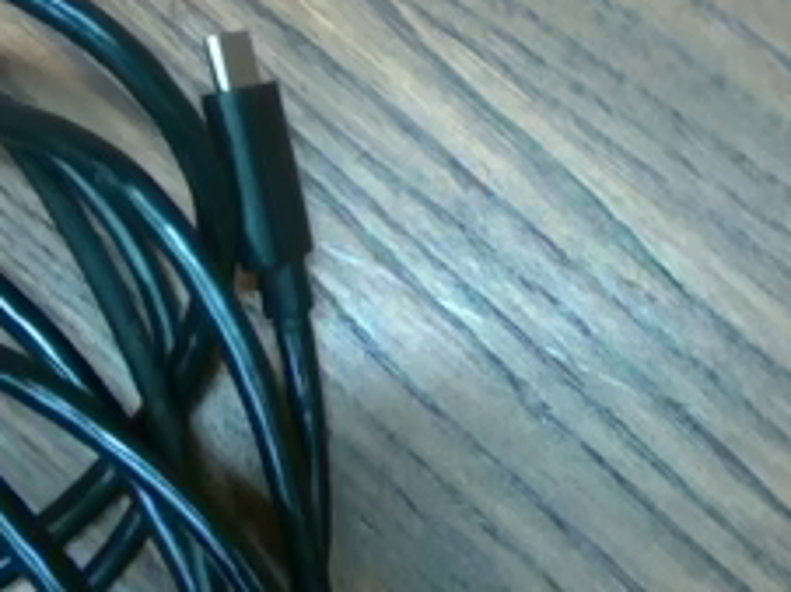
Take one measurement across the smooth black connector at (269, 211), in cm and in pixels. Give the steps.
Real span ≈ 4.1 cm
Edges: (225, 33), (294, 312)
Span in pixels = √((294 − 225)² + (312 − 33)²) = 287 px
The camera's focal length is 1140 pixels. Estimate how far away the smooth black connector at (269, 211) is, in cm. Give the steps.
Distance = focal length × real span ÷ span in pixels = 1140 × 4.1 ÷ 287 = 16.3 cm
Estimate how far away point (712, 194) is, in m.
0.16
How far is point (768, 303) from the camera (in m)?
0.16
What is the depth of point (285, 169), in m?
0.15
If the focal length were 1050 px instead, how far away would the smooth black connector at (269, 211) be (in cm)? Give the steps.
Distance = focal length × real span ÷ span in pixels = 1050 × 4.1 ÷ 287 = 15.0 cm
